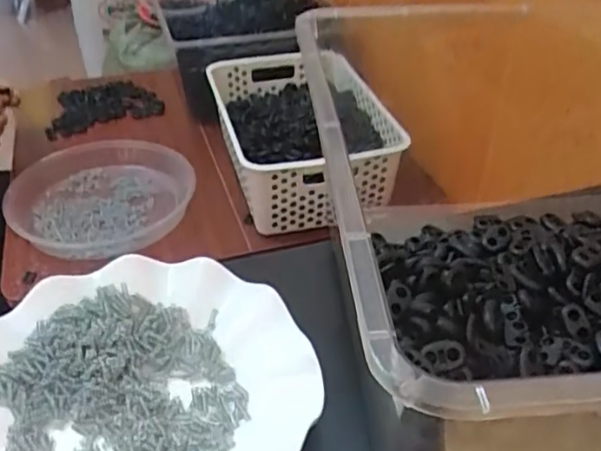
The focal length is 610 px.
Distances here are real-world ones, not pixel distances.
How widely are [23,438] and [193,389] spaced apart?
0.276ft

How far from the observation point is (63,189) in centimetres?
87.2

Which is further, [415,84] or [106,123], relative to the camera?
[106,123]

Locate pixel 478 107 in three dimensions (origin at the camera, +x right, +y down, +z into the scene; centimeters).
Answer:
(26.9, -17.8, 92.5)

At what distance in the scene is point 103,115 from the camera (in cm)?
105.3

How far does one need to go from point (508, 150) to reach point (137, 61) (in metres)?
1.039

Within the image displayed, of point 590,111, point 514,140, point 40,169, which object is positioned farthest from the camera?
point 40,169

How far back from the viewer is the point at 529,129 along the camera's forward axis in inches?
25.35

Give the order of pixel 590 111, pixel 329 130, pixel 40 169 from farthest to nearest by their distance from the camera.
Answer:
pixel 40 169, pixel 590 111, pixel 329 130

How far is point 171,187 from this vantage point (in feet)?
2.786

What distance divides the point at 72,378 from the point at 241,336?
9.1 cm

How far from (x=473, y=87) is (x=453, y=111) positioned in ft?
0.149

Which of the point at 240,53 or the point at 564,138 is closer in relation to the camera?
the point at 564,138

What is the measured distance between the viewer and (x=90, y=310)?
1.129 feet

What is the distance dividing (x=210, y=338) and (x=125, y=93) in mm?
871

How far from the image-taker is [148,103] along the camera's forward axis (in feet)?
3.548

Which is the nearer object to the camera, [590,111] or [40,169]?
[590,111]

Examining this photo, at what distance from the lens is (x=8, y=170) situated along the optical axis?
40.70 inches

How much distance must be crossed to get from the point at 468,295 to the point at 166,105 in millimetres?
843

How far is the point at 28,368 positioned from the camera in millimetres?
320

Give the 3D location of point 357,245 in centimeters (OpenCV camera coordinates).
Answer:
(1.9, 0.7, 20.4)

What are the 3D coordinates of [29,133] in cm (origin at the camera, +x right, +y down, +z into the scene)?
(-44.0, -14.9, 99.3)

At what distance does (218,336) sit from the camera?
1.154 feet
